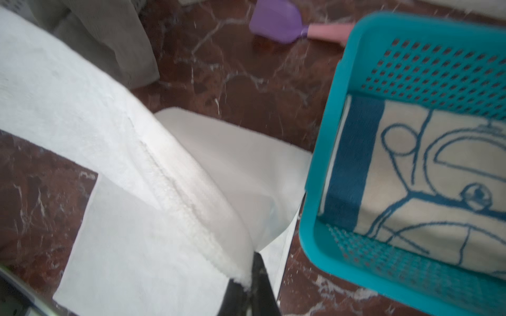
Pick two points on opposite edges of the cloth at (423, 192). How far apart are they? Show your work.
Physical size ≈ 18.5 cm
Opposite edges: (410, 251), (443, 111)
Apparent size = sqrt((443 - 410)^2 + (251 - 111)^2) = 144 px
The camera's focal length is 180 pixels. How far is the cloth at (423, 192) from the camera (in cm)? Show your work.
Depth = focal length * physical size / apparent size = 180 * 18.5 / 144 = 23.1 cm
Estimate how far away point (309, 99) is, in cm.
30.1
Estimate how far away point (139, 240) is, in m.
0.306
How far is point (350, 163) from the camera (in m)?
0.257
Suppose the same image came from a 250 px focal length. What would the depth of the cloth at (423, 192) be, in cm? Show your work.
Depth = focal length * physical size / apparent size = 250 * 18.5 / 144 = 32.1 cm
